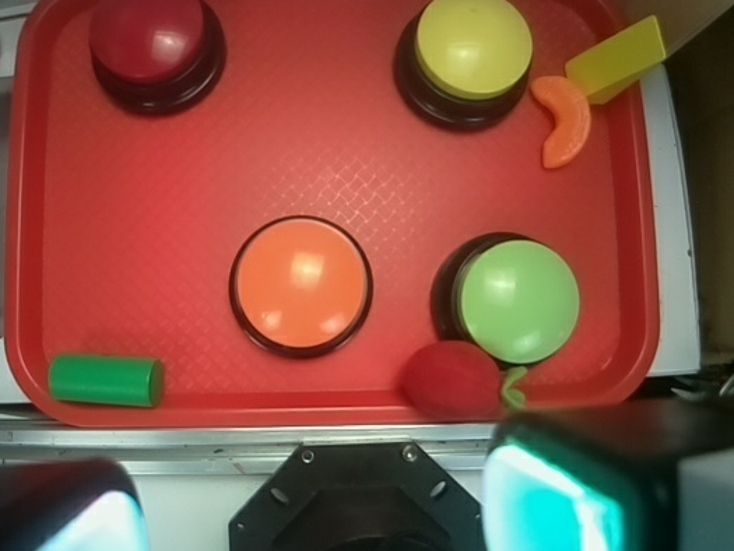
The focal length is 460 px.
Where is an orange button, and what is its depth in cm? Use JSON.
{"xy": [301, 281], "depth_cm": 25.6}
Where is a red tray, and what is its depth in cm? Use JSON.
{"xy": [315, 144], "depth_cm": 29.0}
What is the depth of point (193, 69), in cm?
27.3
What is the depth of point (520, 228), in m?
0.291
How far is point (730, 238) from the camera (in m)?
0.280
